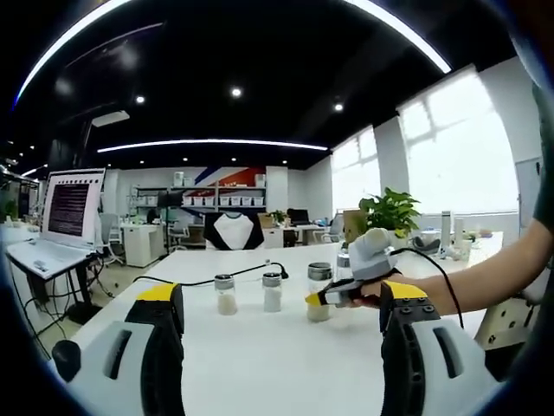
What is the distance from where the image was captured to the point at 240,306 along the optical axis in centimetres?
38.8

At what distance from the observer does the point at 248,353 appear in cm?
21.7

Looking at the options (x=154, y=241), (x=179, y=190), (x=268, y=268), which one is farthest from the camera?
(x=179, y=190)

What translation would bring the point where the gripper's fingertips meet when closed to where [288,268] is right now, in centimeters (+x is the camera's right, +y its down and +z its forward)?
(2.5, 21.0, 61.0)

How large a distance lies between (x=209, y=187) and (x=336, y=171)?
11.476 feet

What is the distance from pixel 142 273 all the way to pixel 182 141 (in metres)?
2.623

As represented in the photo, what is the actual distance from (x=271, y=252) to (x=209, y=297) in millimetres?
673

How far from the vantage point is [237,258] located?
906 mm

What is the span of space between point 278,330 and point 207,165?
18.334ft

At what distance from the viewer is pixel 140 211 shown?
4.327 metres

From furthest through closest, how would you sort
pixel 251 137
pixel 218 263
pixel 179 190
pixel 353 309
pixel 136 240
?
pixel 179 190 > pixel 251 137 > pixel 136 240 > pixel 218 263 > pixel 353 309

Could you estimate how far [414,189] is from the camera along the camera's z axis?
2.163m

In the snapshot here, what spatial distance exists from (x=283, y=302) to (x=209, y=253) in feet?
2.420

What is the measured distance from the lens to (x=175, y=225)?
14.272ft

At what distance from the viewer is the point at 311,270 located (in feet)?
1.120

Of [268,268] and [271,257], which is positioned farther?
[271,257]

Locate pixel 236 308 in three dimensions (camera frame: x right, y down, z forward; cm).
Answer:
(-10.8, 23.8, 36.3)

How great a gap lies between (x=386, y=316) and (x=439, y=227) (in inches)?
102.05

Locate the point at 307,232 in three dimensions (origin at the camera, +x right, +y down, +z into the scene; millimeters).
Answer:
(514, 562, 3792)

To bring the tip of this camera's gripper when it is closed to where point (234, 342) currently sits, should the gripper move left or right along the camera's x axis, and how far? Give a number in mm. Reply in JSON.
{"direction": "left", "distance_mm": 83}

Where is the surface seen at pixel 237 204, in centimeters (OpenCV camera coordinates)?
(-128.0, -5.3, 499.0)

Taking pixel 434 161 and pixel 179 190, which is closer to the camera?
pixel 434 161

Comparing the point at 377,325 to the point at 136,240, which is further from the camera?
the point at 136,240

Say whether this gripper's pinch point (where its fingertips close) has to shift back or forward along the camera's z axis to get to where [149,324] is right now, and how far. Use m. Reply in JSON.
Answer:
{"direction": "back", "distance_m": 0.072}

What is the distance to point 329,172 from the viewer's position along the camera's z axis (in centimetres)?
457.3

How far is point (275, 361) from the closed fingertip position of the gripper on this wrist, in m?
0.198

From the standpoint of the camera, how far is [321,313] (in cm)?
32.0
